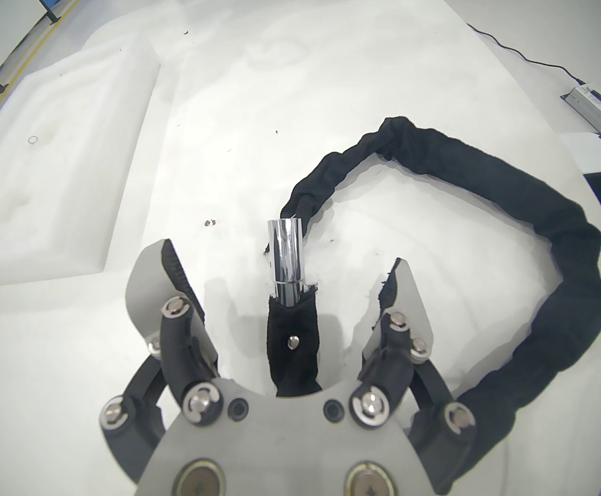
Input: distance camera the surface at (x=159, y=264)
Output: ~9.6 centimeters
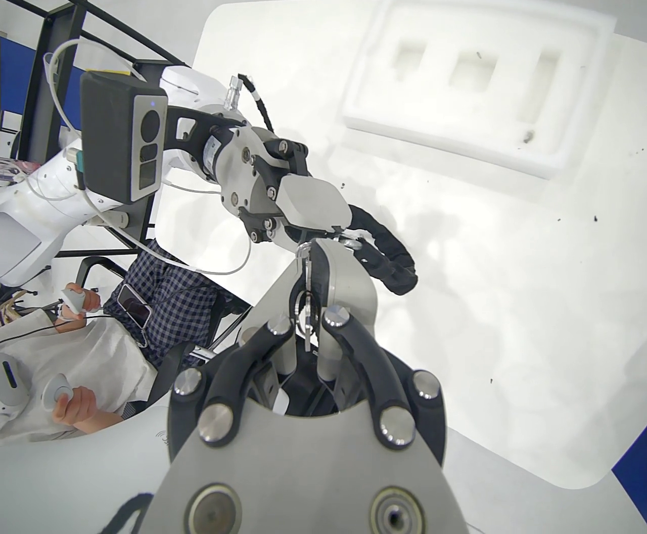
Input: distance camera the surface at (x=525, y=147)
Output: ~28.3 centimeters
